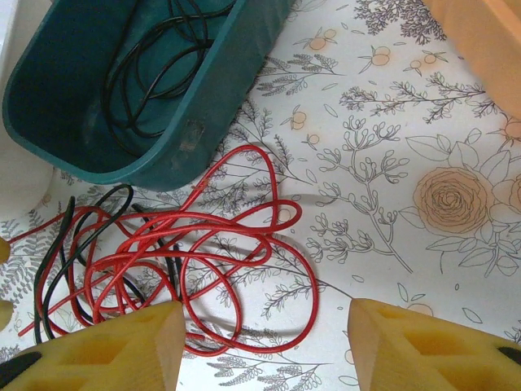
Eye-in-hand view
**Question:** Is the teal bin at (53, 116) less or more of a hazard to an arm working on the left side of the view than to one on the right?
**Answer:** more

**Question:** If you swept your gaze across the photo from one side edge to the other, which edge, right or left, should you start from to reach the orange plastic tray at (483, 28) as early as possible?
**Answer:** right

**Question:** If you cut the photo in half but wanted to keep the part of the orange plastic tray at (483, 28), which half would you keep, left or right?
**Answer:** right

